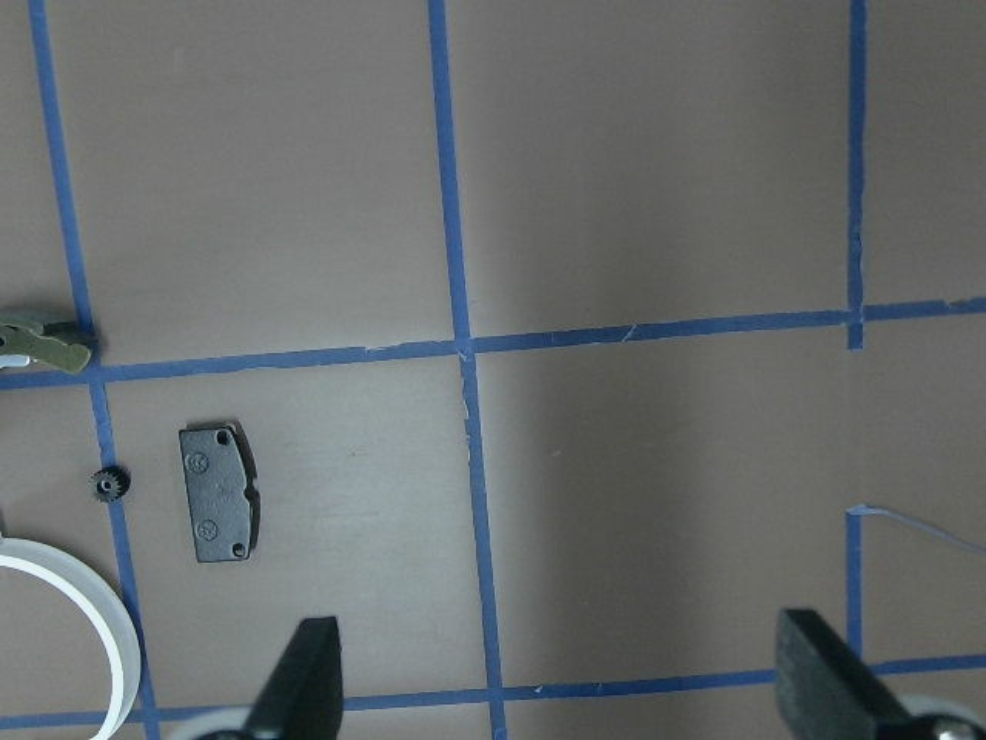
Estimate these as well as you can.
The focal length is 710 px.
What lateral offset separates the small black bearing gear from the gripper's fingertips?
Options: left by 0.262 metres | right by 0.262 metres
left by 0.262 metres
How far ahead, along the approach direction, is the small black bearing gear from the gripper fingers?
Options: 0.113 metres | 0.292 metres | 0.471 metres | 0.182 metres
0.292 metres
